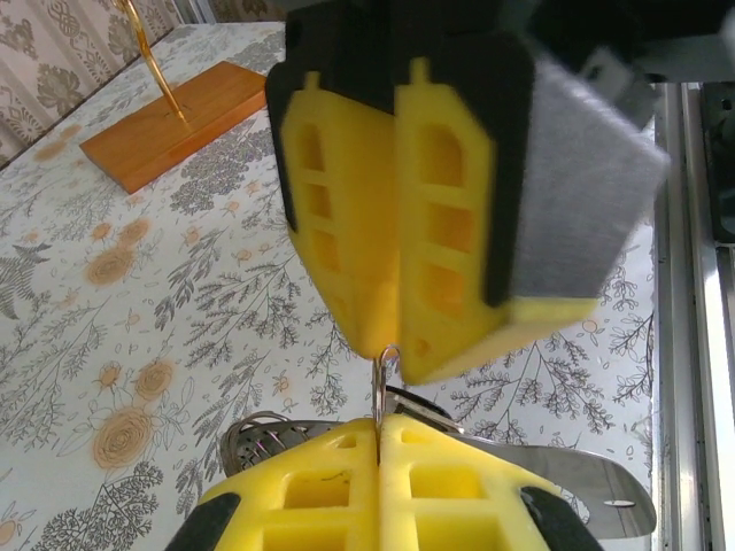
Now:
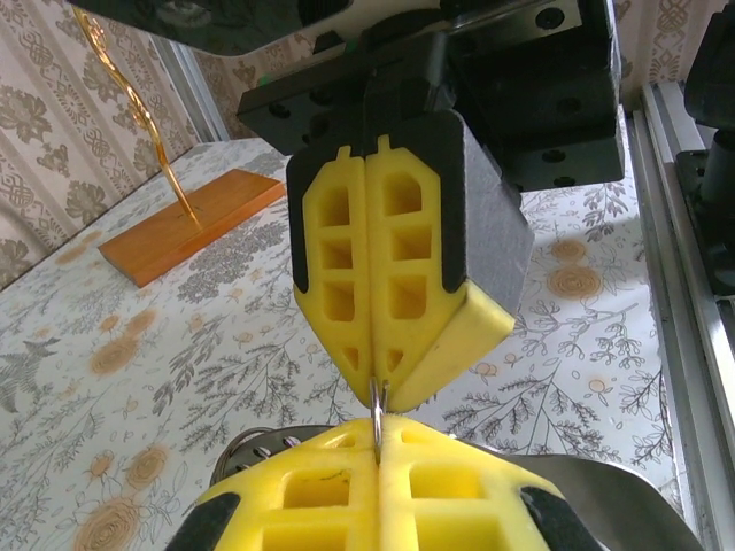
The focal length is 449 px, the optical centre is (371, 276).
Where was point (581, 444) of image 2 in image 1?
[569, 381]
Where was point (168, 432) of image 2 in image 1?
[172, 347]
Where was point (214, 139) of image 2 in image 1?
[197, 20]
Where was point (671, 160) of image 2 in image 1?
[697, 86]
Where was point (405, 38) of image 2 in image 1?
moved
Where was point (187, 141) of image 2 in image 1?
[167, 21]
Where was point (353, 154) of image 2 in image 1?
moved
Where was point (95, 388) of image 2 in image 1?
[94, 299]
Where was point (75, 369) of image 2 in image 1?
[71, 278]
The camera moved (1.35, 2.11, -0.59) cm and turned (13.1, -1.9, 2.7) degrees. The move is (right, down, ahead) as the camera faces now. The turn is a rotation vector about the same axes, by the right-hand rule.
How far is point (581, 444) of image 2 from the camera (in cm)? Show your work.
Match in image 1: (569, 381)
Lens distortion: small
Corrected for the turn = (569, 381) rotated by (-13.1, 1.9, -2.7) degrees = (613, 489)
Disparity in y = 489 − 444 = 45 px
Pixels from centre = 489 − 276 = 213 px
Depth = (focal length × move down − pixels from centre × move ahead) ÷ disparity = (449 × 2.11 − 213 × (-0.59)) ÷ 45 = (947.39 − (-125.67)) ÷ 45 = 1073.06 ÷ 45 = 23.8 cm
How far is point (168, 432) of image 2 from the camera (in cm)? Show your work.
Match in image 1: (172, 347)
Lens distortion: small
Corrected for the turn = (172, 347) rotated by (-13.1, 1.9, -2.7) degrees = (183, 466)
Disparity in y = 466 − 432 = 34 px
Pixels from centre = 466 − 276 = 190 px
Depth = (focal length × move down − pixels from centre × move ahead) ÷ disparity = (449 × 2.11 − 190 × (-0.59)) ÷ 34 = (947.39 − (-112.1)) ÷ 34 = 1059.49 ÷ 34 = 31.2 cm
